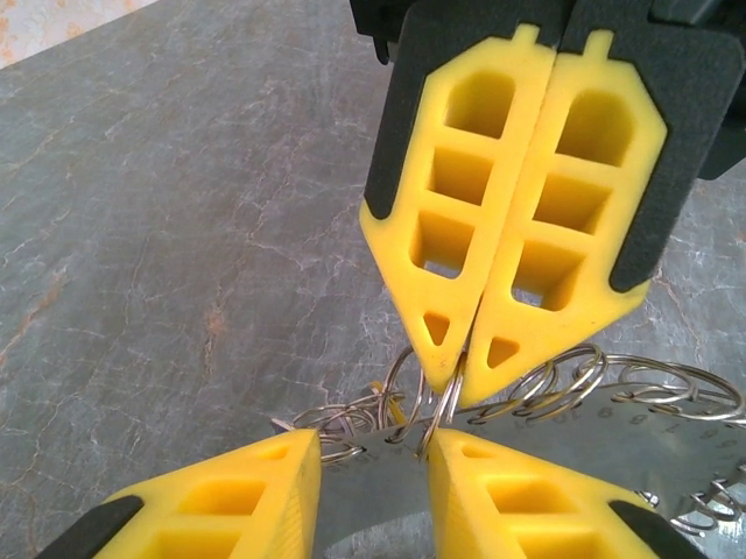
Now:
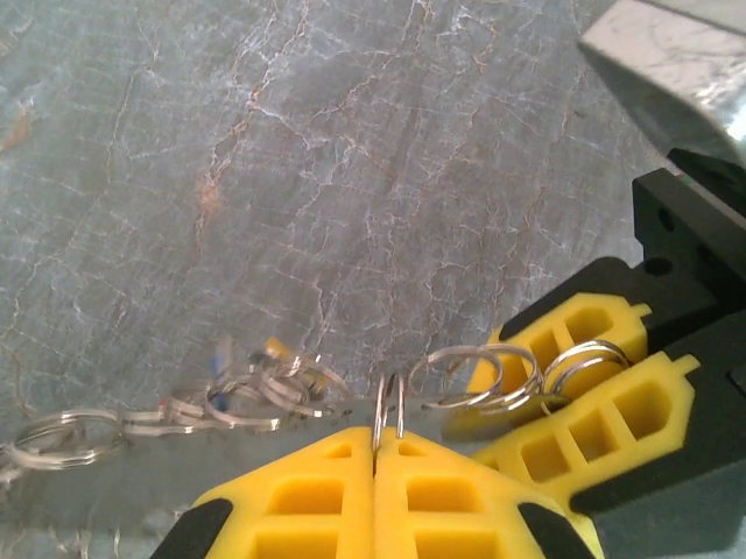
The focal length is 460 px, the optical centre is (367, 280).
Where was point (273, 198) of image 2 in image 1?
[274, 315]
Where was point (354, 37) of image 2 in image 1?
[332, 179]
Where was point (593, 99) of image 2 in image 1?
hidden
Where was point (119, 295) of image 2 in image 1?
[134, 422]
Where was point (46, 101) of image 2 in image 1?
[76, 267]
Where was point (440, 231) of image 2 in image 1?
hidden
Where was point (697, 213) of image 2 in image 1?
moved
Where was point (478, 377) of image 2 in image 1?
moved
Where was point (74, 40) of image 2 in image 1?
[101, 218]
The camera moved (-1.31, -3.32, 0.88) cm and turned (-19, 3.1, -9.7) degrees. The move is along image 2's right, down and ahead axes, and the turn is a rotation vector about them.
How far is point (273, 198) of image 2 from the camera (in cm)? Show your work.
Match in image 1: (274, 315)
Lens distortion: small
With the camera's turn undone = (274, 315) rotated by (19, -3.1, 9.7) degrees = (252, 140)
Parallax in y = 140 − 198 = -58 px
Pixels from centre = 140 − 280 = -140 px
Depth = (focal length × move down − pixels from centre × move ahead) ÷ parallax = (460 × (-3.32) − (-140) × 0.88) ÷ (-58) = (-1527.2 − (-123.2)) ÷ (-58) = -1404 ÷ (-58) = 24.2 cm
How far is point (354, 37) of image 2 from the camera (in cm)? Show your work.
Match in image 1: (332, 179)
Lens distortion: small
With the camera's turn undone = (332, 179) rotated by (19, -3.1, 9.7) degrees = (334, -9)
Parallax in y = -9 − 37 = -46 px
Pixels from centre = -9 − 280 = -289 px
Depth = (focal length × move down − pixels from centre × move ahead) ÷ parallax = (460 × (-3.32) − (-289) × 0.88) ÷ (-46) = (-1527.2 − (-254.32)) ÷ (-46) = -1272.88 ÷ (-46) = 27.7 cm
